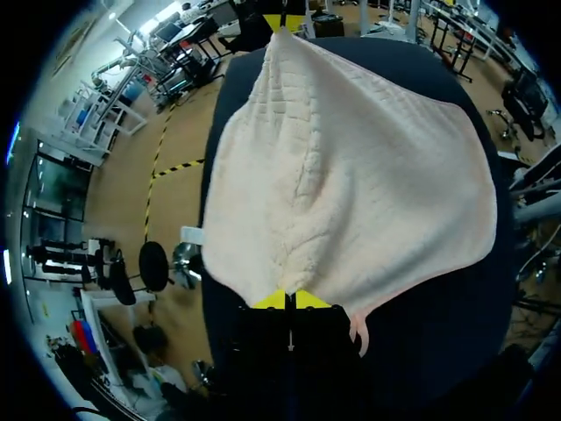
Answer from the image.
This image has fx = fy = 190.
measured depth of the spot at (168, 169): 132.4 centimetres
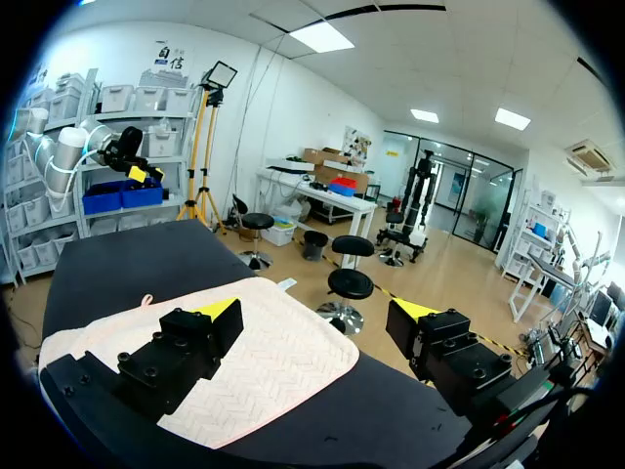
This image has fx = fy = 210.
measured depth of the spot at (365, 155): 401.2 centimetres
